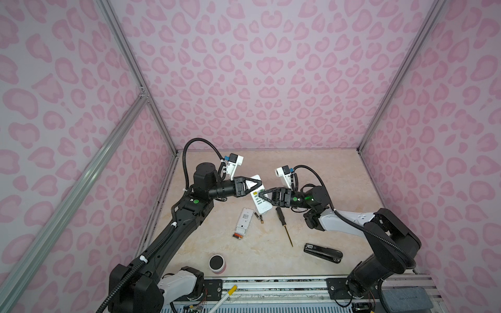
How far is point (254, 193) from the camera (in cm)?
67.4
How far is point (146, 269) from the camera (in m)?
0.41
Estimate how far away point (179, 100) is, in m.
0.99
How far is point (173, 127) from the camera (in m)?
1.13
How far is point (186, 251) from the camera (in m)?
0.84
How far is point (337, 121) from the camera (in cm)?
111.9
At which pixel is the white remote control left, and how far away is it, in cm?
(245, 217), 92.3 cm
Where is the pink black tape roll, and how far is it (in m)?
(217, 263), 0.766 m
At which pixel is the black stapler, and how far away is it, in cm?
(334, 256), 79.4 cm
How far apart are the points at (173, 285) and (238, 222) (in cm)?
41.5
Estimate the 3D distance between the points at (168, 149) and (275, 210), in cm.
75.5
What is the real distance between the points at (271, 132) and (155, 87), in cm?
64.5
